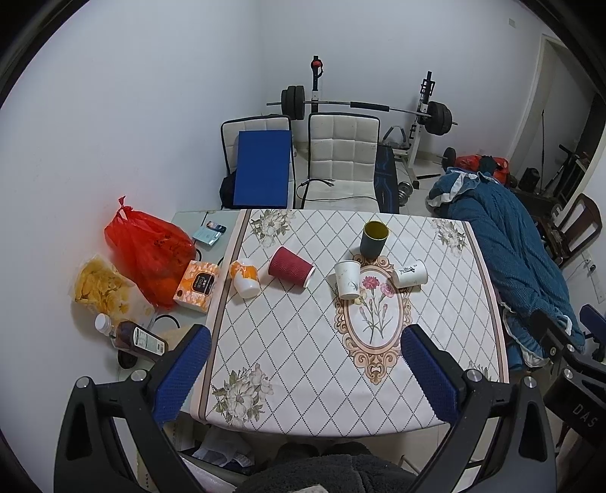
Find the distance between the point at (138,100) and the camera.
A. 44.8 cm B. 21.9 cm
A.
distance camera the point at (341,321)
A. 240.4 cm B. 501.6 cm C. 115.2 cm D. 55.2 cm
D.
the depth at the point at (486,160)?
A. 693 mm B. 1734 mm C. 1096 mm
B.
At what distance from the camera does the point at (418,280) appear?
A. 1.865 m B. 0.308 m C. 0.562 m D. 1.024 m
C.
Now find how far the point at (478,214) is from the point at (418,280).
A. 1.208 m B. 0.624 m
A.
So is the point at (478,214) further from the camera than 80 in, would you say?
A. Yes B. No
B.
